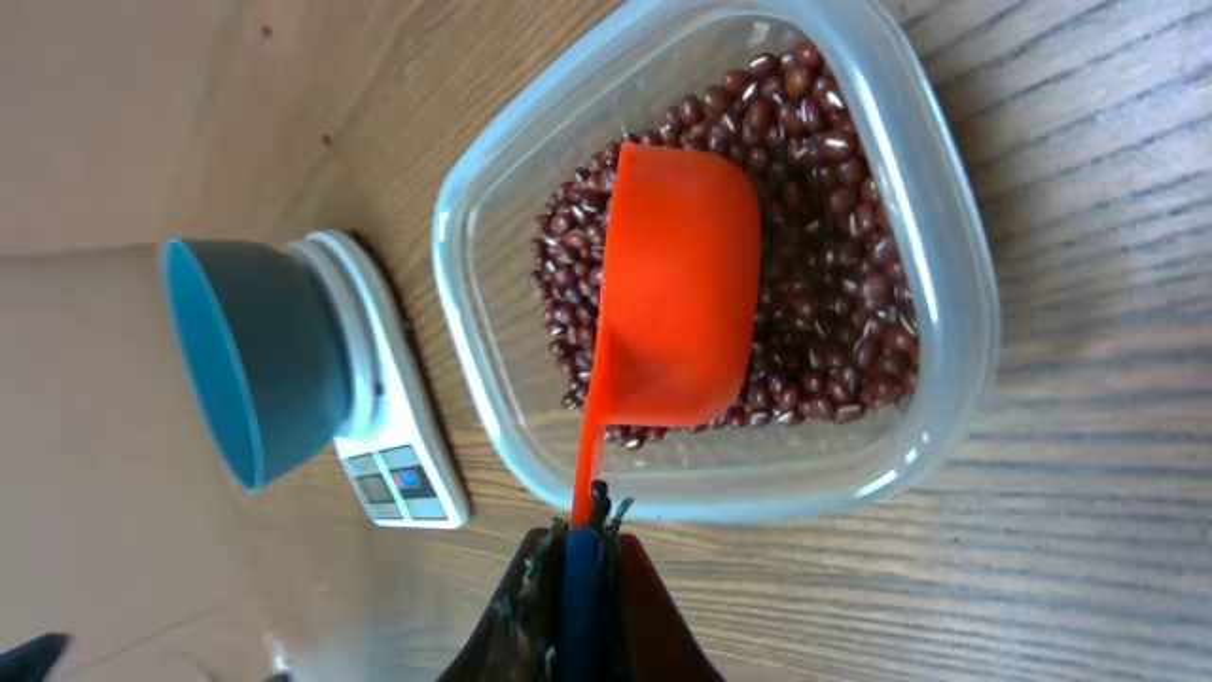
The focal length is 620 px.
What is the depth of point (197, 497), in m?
1.036
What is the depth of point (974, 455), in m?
0.171
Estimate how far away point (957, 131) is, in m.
0.156
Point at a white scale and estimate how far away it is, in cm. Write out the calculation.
Pixel: (392, 453)
Edge pixels: (314, 233), (419, 525)
Apparent span = sqrt((419 - 314)**2 + (525 - 233)**2) = 310 px
Physical span ~ 21.3 cm
Distance = focal length * physical span / apparent span = 620 * 21.3 / 310 = 42.6 cm
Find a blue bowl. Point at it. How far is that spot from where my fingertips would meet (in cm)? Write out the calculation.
Where the fingertips would meet: pixel (599, 563), depth ~ 9.5 cm
Blue bowl: pixel (254, 321), depth ~ 33.6 cm
Ahead = object depth - fingertip depth = 33.6 - 9.5 = 24.1 cm
Right of the fingertips ~ -19.0 cm
Down from the fingertips ~ -4.4 cm
Distance = sqrt(ahead**2 + right**2 + down**2) = sqrt(24.1**2 + (-19.0)**2 + (-4.4)**2) = 31.0 cm
